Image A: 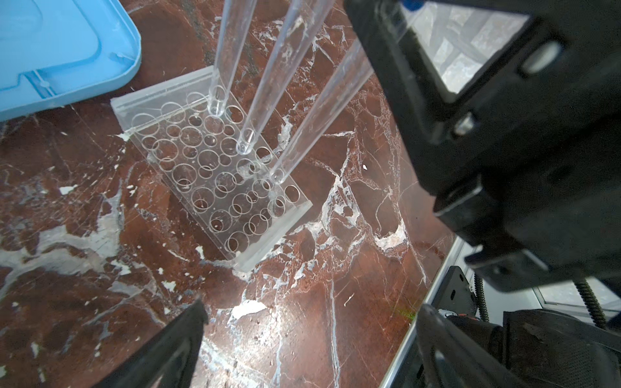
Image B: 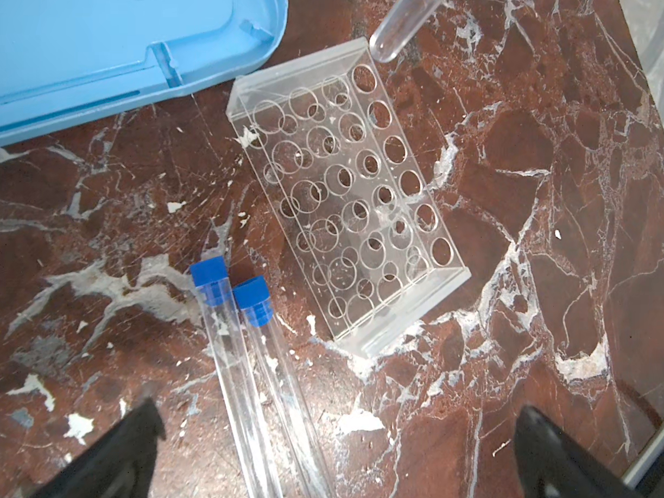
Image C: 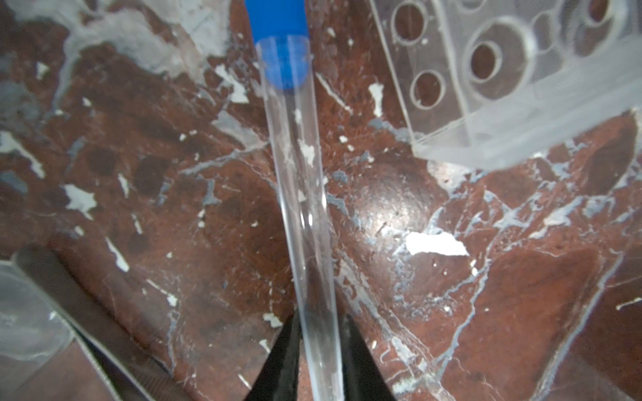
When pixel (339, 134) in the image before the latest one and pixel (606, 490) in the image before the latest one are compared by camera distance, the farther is pixel (339, 134) in the image before the latest one.
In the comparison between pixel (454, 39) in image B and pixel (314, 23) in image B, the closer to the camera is pixel (314, 23) in image B.
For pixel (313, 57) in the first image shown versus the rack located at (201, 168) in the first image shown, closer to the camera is the rack located at (201, 168) in the first image shown.
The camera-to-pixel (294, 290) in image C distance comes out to 93 millimetres.
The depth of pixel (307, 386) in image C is 106 millimetres.
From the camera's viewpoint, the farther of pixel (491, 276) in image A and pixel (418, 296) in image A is pixel (418, 296) in image A.
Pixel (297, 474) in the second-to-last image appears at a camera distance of 193 millimetres.
